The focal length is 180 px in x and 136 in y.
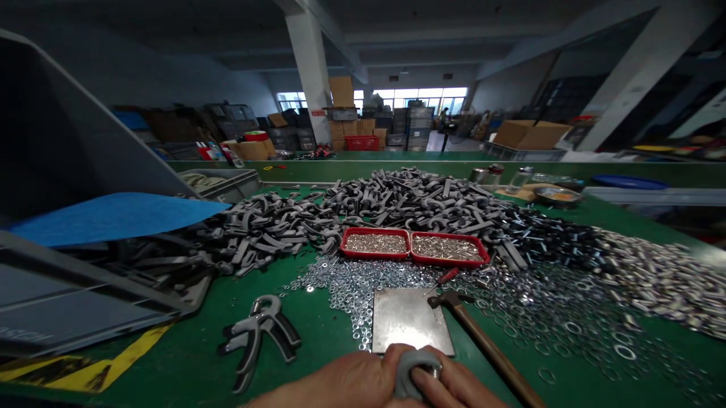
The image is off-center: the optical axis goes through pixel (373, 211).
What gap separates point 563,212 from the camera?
77.9 centimetres

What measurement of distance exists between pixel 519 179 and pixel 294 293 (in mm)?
1171

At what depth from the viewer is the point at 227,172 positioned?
1.043m

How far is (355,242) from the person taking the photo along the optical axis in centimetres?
55.7

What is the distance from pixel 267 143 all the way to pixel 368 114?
22.318 ft

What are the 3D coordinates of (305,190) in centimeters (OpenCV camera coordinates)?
(-39.4, -16.0, 102.1)

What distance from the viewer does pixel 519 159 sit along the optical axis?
4.999ft

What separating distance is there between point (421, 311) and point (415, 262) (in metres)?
0.155

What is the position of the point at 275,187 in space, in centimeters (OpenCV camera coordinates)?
(-57.5, -18.3, 103.3)

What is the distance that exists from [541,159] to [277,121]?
499.8cm

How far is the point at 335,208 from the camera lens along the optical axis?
0.754 m

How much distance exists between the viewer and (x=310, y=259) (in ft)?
1.785

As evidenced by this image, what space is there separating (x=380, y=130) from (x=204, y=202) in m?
4.310

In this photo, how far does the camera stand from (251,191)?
101.8 centimetres

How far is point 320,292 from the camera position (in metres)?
0.440

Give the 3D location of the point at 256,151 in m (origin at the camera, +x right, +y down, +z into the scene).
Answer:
(-1.067, -0.721, 1.603)

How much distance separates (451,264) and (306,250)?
0.445m

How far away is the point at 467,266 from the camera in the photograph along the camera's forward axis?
0.485 metres
